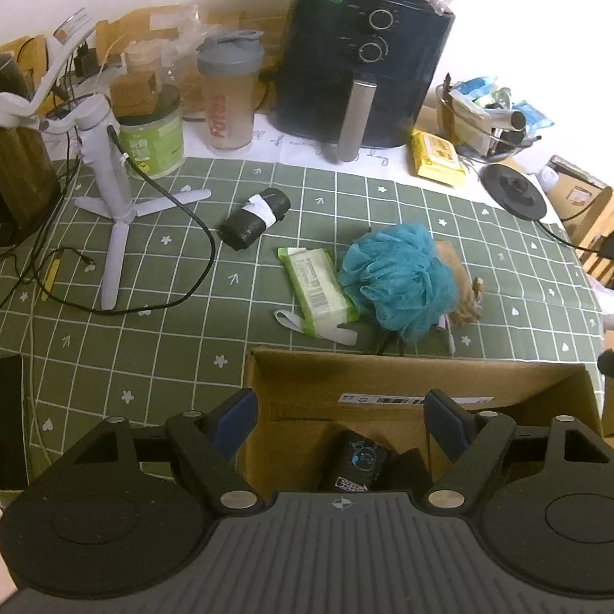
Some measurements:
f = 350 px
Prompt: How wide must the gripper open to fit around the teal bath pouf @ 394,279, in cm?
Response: The physical width of the teal bath pouf @ 394,279 comes out to 10.5 centimeters.

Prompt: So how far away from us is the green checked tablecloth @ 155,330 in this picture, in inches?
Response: The estimated depth of the green checked tablecloth @ 155,330 from the camera is 13.6 inches.

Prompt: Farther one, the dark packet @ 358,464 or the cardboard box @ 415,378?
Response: Looking at the dark packet @ 358,464 and the cardboard box @ 415,378, the one further back is the dark packet.

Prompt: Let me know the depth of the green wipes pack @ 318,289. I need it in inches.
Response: The depth of the green wipes pack @ 318,289 is 15.3 inches.

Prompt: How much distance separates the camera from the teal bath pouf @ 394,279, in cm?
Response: From the viewpoint of this photo, the teal bath pouf @ 394,279 is 33.7 centimeters away.

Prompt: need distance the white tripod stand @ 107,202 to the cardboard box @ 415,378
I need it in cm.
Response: Straight-line distance, the white tripod stand @ 107,202 to the cardboard box @ 415,378: 38.3 centimeters.

